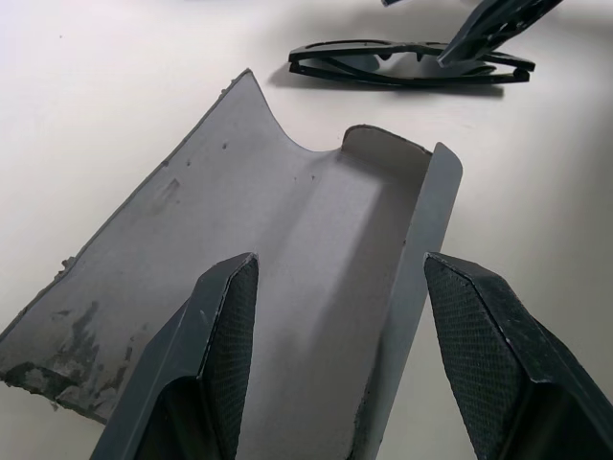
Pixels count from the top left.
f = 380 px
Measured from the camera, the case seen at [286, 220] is 17.4 cm away.
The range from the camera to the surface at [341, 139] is 20.8 cm.
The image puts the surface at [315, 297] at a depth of 15.4 cm.
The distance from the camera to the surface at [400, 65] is 23.3 cm.
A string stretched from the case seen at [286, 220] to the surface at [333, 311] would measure 4.8 cm.
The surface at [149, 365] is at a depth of 6.2 cm.
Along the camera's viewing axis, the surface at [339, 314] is 15.0 cm out.
